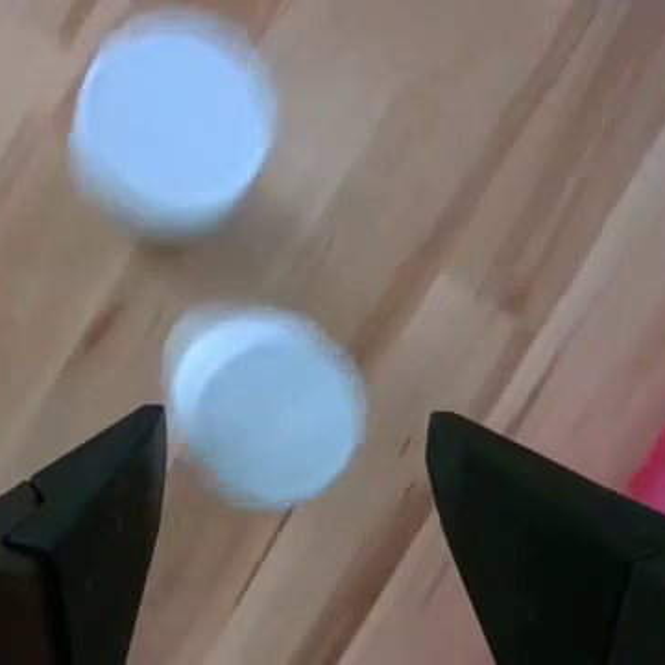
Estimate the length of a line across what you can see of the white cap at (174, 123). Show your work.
True size ≈ 3.5 cm
Endpoints: (84, 78), (260, 166)
Apparent size = √((260 - 84)² + (166 - 78)²) = 197 px
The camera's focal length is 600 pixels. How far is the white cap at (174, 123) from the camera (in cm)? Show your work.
Depth = focal length · true size / apparent size = 600 · 3.5 / 197 = 10.7 cm
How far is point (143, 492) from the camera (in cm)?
8.9
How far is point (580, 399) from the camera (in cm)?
21.5
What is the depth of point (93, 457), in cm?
8.3
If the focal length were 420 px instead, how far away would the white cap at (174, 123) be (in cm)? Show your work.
Depth = focal length · true size / apparent size = 420 · 3.5 / 197 = 7.5 cm
